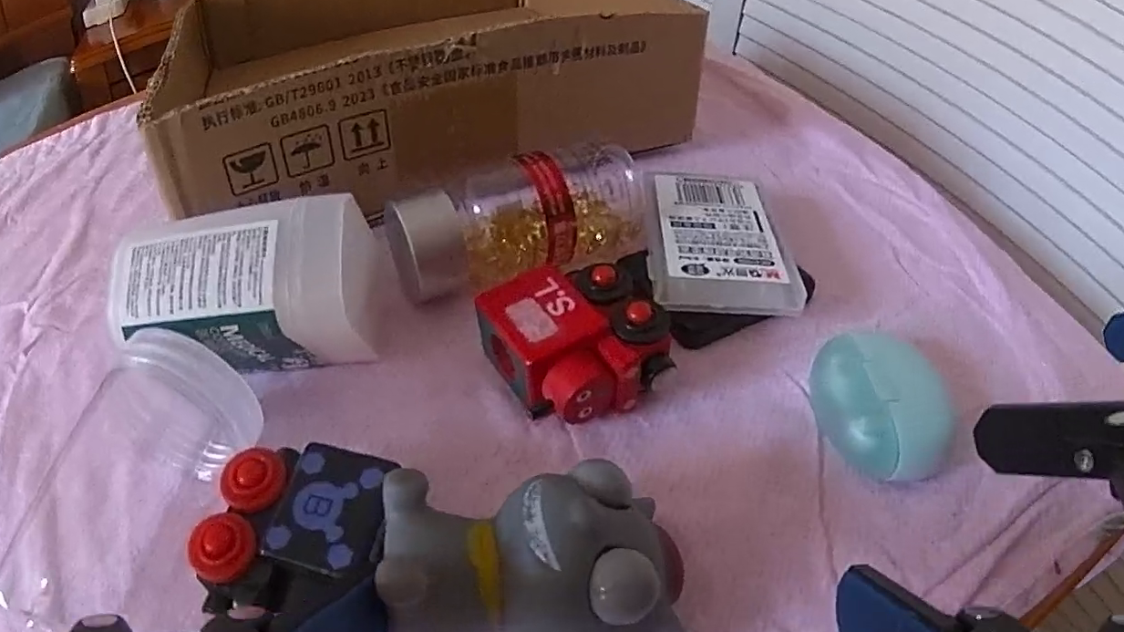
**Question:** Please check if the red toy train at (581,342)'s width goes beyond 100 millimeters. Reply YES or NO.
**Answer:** NO

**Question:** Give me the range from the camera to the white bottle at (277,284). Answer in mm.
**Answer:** Around 170 millimeters.

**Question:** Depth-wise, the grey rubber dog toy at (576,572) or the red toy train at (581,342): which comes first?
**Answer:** It looks like the grey rubber dog toy is nearer.

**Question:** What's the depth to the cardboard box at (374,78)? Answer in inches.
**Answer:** Roughly 9.0 inches.

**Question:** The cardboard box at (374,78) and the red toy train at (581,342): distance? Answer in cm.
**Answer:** About 13.7 centimeters apart.

